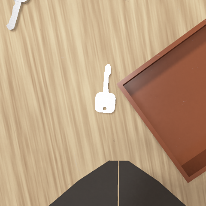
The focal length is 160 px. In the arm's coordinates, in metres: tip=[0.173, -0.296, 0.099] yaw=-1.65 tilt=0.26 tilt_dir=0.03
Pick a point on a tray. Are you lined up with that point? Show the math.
Tray: pixel (199, 90)
Spot straight below the gripper: (120, 138)
Offset right in the image ≈ 0.083 m
Offset up in the image ≈ 0.053 m
Image right, in the arm's axes = (cos(yaw), sin(yaw)) = (cos(-1.65), sin(-1.65)) = (-0.079, -0.997)
Image up, in the arm's axes = (-sin(yaw), cos(yaw)) = (0.997, -0.079)
Move = offset right × image right + offset up × image up = 0.083 × (-0.079, -0.997) + 0.053 × (0.997, -0.079) = (0.046, -0.087) m
Goal = tip + move = (0.173, -0.296) + (0.046, -0.087) = (0.219, -0.383) m
Length of the move = √(0.046² + (-0.087)²) = 0.098 m
Lined up (within 0.02 m)? 0.098 ≥ 0.02, so no
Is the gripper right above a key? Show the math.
Key: pixel (105, 95)
Spot straight below the gripper: (120, 138)
Offset right in the image ≈ -0.017 m
Offset up in the image ≈ 0.046 m
Image right, in the arm's axes = (cos(yaw), sin(yaw)) = (cos(-1.65), sin(-1.65)) = (-0.079, -0.997)
Image up, in the arm's axes = (-sin(yaw), cos(yaw)) = (0.997, -0.079)
Move = offset right × image right + offset up × image up = -0.017 × (-0.079, -0.997) + 0.046 × (0.997, -0.079) = (0.047, 0.013) m
Goal = tip + move = (0.173, -0.296) + (0.047, 0.013) = (0.220, -0.283) m
Length of the move = √(0.047² + 0.013²) = 0.049 m
Lined up (within 0.02 m)? 0.049 ≥ 0.02, so no
